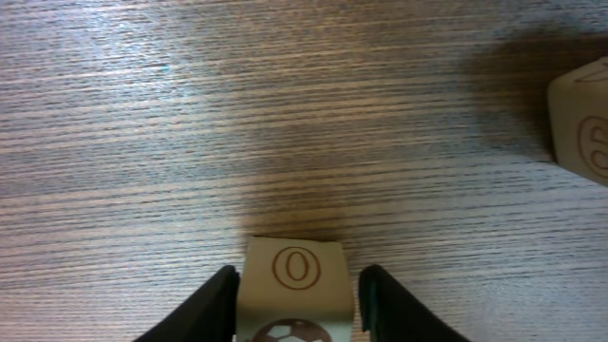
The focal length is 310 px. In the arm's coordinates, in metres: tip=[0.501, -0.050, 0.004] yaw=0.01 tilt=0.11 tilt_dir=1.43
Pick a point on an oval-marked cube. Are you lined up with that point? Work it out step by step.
Oval-marked cube: pixel (579, 89)
Spot straight below the gripper: (302, 280)
Gap right in the image ≈ 0.071 m
Gap up in the image ≈ 0.057 m
Image right, in the arm's axes = (cos(yaw), sin(yaw)) = (cos(0.01), sin(0.01)) = (1.000, 0.010)
Image up, in the arm's axes = (-sin(yaw), cos(yaw)) = (-0.010, 1.000)
Move = gap right × image right + gap up × image up = 0.071 × (1.000, 0.010) + 0.057 × (-0.010, 1.000) = (0.070, 0.058) m
Goal = tip + move = (0.501, -0.050) + (0.070, 0.058) = (0.571, 0.008) m
Distance to move = √(0.070² + 0.058²) = 0.091 m
Lined up (within 0.02 m)? 0.091 ≥ 0.02, so no
